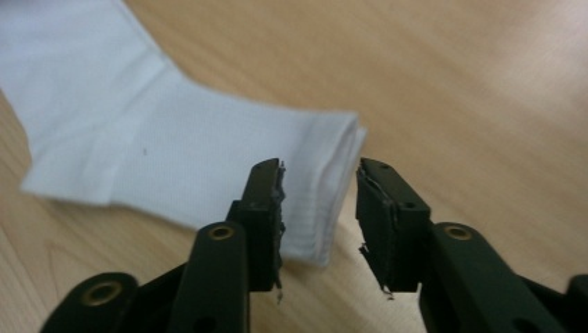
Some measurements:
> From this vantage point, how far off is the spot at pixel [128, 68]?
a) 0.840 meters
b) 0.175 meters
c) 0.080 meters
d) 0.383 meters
b) 0.175 meters
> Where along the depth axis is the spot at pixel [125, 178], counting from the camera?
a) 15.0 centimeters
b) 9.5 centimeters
a) 15.0 centimeters
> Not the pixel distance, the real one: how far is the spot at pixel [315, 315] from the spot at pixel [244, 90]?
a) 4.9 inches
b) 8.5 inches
a) 4.9 inches
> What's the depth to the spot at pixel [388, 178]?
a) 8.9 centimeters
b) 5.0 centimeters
a) 8.9 centimeters
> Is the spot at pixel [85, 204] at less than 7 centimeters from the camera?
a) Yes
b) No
b) No
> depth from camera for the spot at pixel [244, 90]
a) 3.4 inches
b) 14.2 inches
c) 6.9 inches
c) 6.9 inches
